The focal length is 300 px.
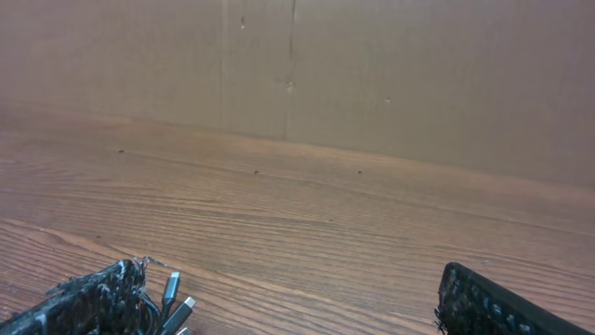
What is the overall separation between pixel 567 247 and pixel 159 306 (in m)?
0.493

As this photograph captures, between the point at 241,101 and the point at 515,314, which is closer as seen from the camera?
the point at 515,314

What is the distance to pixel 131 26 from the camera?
634 millimetres

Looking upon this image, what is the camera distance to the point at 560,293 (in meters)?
0.320

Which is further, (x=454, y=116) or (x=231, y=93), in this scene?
(x=231, y=93)

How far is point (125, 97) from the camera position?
2.316 feet

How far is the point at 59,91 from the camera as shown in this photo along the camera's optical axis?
0.743 m

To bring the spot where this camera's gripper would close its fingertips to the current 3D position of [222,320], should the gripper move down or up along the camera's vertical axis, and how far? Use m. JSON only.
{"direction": "down", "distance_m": 0.105}

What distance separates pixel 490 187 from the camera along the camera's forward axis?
0.520 metres

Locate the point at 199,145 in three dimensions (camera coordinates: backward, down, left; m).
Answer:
(-0.604, -0.040, 0.191)

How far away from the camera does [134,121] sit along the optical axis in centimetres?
70.6

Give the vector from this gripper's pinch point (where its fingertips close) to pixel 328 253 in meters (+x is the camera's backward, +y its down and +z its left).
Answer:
(-0.259, 0.068, -0.040)

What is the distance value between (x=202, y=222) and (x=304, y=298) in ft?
0.560

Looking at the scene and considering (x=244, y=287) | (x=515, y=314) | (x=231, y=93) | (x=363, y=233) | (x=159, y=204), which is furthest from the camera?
(x=231, y=93)

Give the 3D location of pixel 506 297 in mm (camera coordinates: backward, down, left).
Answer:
(-69, 30, -49)

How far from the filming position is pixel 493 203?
0.473 m

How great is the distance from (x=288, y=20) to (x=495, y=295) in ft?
1.893

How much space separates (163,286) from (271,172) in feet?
0.863

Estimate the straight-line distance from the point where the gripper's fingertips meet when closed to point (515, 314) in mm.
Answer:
57

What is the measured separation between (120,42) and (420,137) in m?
0.666

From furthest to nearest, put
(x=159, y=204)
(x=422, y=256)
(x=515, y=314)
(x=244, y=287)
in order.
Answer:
1. (x=159, y=204)
2. (x=422, y=256)
3. (x=244, y=287)
4. (x=515, y=314)

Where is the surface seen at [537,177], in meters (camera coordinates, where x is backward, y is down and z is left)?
(-0.566, 0.022, -0.460)

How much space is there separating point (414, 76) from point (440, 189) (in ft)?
0.684

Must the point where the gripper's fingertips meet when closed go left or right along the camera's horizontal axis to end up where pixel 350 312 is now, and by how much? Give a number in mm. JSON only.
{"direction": "right", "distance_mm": 53}

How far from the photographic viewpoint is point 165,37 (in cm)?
62.7

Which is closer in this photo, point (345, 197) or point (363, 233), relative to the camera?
point (363, 233)

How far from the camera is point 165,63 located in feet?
2.131
